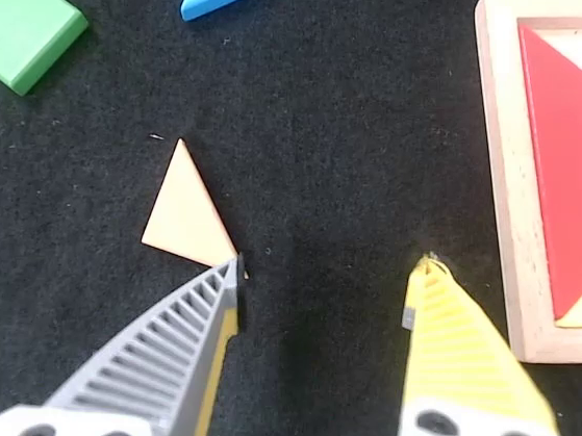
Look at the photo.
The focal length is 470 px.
The depth of the red triangle at (570, 155) is 6.0 inches.
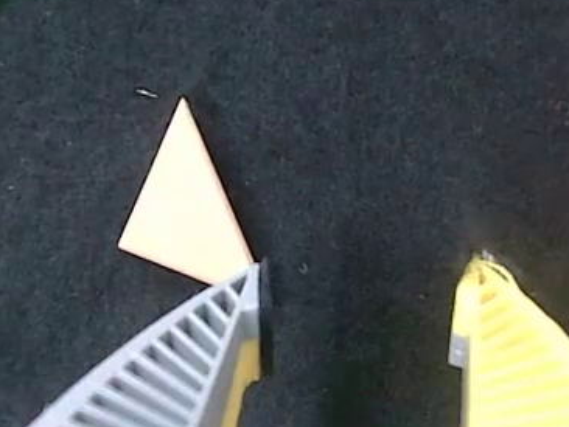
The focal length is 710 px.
The depth of the cream triangle at (184, 205) is 5.8 inches.
